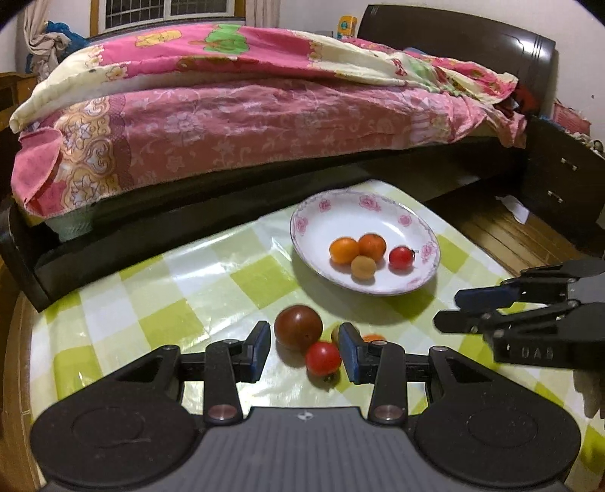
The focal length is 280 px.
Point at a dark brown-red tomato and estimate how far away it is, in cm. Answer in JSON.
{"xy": [298, 327], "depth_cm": 22.2}
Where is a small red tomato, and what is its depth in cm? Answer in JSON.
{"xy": [322, 358], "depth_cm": 21.3}
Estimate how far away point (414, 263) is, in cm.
32.4
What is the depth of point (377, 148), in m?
0.435
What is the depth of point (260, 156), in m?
0.329
